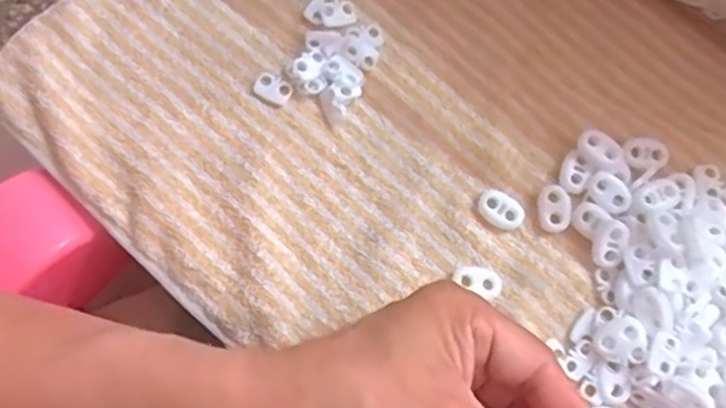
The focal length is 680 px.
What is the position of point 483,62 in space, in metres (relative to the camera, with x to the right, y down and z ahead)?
(0.061, -0.071, 0.344)

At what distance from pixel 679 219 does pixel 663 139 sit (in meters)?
0.04

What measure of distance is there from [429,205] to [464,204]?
0.055 ft

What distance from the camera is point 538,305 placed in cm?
31.7

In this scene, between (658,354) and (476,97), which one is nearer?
(658,354)

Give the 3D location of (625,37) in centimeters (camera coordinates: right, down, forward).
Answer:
(13.3, -8.5, 34.8)

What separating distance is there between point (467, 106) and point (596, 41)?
0.07 meters

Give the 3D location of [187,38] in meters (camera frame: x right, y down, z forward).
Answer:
(-0.088, -0.084, 0.345)

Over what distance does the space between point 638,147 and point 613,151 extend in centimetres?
1.6

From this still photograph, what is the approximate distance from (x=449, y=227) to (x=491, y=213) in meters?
0.02

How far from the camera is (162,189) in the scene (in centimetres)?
32.2

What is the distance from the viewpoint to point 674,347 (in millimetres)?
302

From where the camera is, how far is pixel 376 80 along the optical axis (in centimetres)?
34.1

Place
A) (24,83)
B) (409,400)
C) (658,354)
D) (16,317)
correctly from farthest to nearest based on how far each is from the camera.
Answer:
(24,83) → (658,354) → (16,317) → (409,400)

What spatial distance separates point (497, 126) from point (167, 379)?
7.67 inches

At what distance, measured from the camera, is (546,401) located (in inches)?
9.91

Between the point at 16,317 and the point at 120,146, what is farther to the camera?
the point at 120,146

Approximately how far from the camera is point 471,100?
341mm

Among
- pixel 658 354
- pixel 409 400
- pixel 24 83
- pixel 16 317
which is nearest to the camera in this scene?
pixel 409 400

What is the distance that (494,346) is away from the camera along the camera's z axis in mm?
253

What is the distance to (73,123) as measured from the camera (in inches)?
13.02

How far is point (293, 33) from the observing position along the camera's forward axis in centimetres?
34.6

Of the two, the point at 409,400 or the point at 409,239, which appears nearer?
the point at 409,400
